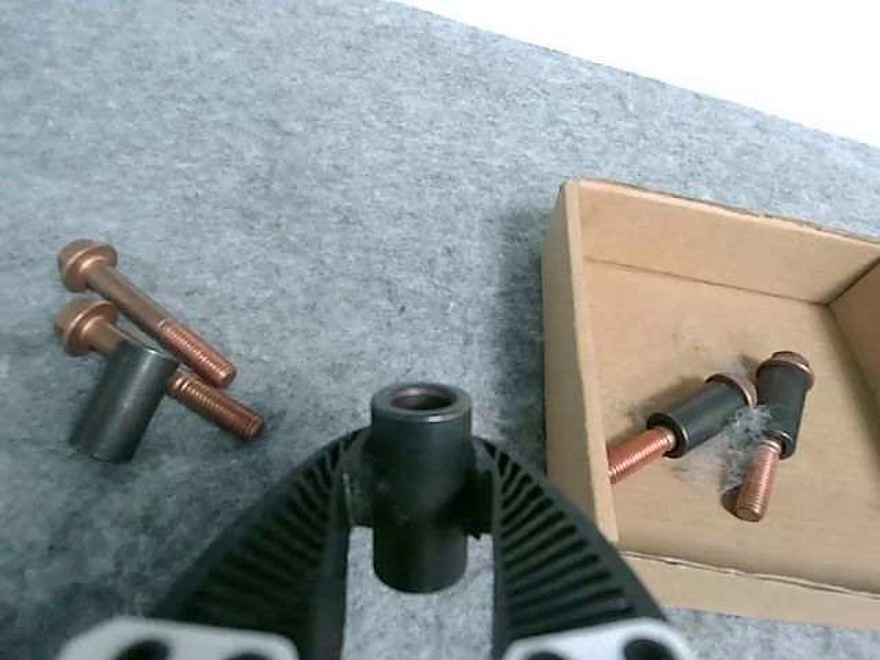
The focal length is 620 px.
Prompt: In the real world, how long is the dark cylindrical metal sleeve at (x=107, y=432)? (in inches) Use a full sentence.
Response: The object referred to as the dark cylindrical metal sleeve at (x=107, y=432) is roughly 1.3 inches long.

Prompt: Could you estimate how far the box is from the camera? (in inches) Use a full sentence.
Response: The box has a depth from the camera of 11.0 inches.

